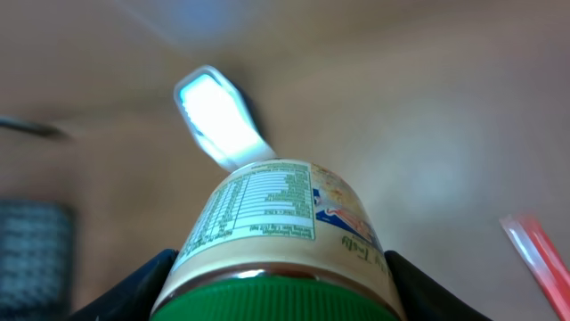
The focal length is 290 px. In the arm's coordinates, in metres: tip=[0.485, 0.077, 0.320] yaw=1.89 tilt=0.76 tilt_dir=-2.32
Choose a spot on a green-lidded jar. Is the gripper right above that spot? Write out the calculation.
Green-lidded jar: at (280, 259)
Spot straight below the gripper: (281, 265)
Error right in the image ≈ 0.013 m
Error up in the image ≈ 0.005 m
Image right, in the arm's axes = (cos(yaw), sin(yaw)) = (cos(1.89), sin(1.89)) = (-0.314, 0.949)
Image up, in the arm's axes = (-sin(yaw), cos(yaw)) = (-0.949, -0.314)
Move = error right × image right + error up × image up = 0.013 × (-0.314, 0.949) + 0.005 × (-0.949, -0.314) = (-0.009, 0.011) m
Target = tip + move = (0.485, 0.077) + (-0.009, 0.011) = (0.476, 0.088) m
Length of the move = √((-0.009)² + 0.011²) = 0.014 m
Lined up (within 0.02 m)? 0.014 < 0.02, so yes
